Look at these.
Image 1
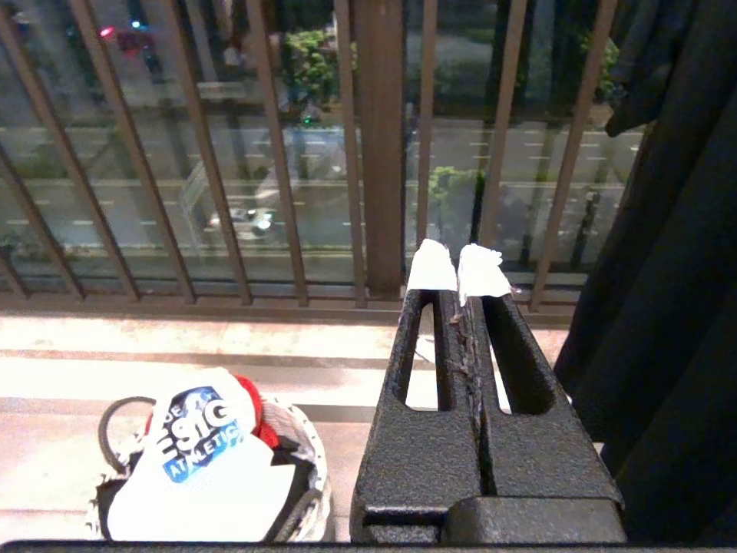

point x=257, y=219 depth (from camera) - 105.3 cm
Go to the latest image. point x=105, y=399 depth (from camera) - 132.7 cm
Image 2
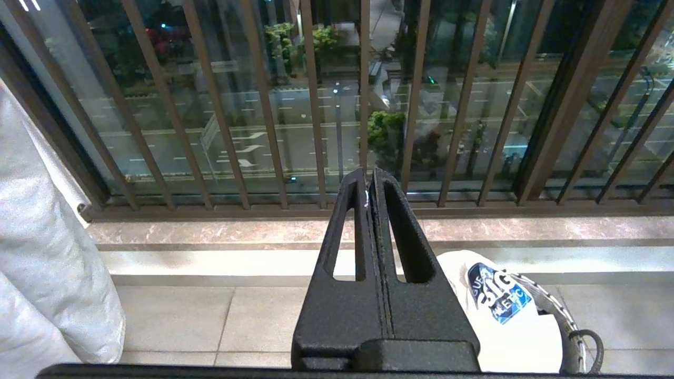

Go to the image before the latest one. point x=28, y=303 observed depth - 121.7 cm
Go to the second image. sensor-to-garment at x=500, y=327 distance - 73.1 cm
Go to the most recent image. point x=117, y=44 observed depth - 81.1 cm
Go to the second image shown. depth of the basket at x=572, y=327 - 80.1 cm
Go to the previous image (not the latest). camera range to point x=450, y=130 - 85.8 cm
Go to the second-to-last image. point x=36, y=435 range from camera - 133.7 cm
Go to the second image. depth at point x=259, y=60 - 82.5 cm
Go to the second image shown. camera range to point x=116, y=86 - 88.3 cm
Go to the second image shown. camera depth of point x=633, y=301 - 120.6 cm
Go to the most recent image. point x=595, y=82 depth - 86.1 cm
